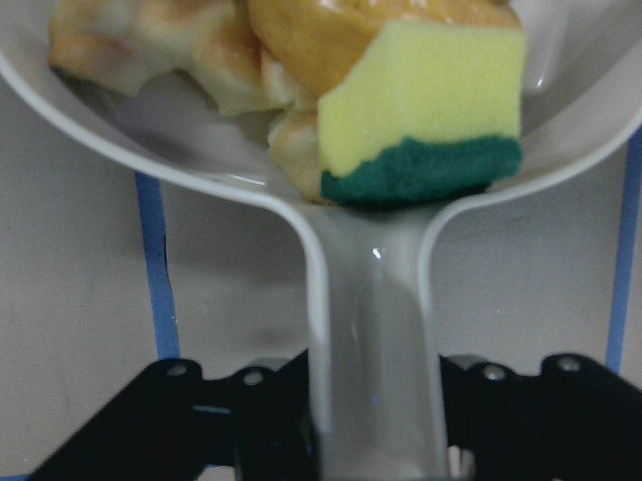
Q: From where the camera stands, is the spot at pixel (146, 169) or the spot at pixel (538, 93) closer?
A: The spot at pixel (146, 169).
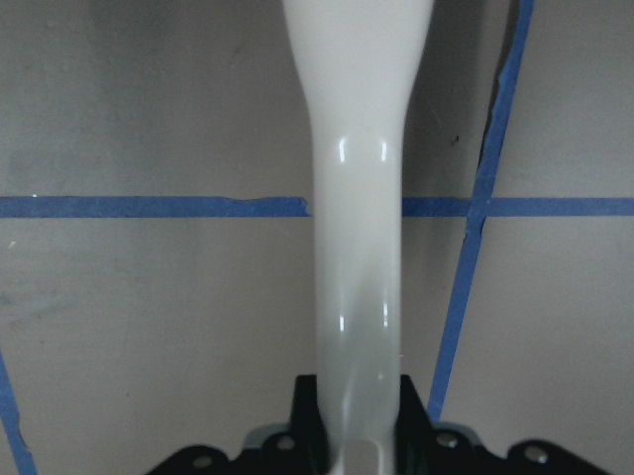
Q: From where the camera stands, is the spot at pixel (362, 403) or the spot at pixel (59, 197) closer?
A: The spot at pixel (362, 403).
